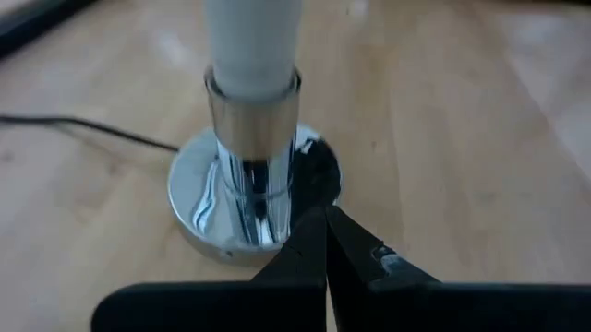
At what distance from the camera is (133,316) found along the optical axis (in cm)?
3.6

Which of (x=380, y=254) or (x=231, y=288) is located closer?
(x=231, y=288)

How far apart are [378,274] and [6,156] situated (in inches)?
10.58

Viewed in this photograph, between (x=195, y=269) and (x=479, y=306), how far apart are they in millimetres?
143

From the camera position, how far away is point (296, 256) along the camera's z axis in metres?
0.068

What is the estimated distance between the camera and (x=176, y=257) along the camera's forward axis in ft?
0.516

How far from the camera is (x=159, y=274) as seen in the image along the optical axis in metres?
0.154

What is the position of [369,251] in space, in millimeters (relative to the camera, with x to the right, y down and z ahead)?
(17, 20, 71)

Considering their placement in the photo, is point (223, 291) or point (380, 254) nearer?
point (223, 291)

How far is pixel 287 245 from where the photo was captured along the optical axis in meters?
0.074

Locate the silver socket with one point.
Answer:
(199,199)

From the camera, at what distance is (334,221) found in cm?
9.0

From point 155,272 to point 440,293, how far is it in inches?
6.08

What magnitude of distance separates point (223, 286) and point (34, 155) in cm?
25.3

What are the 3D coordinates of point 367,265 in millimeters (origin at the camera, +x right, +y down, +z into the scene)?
(15, 21, 65)

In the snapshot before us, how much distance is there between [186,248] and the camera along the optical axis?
160 millimetres

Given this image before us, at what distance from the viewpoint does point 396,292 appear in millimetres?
48
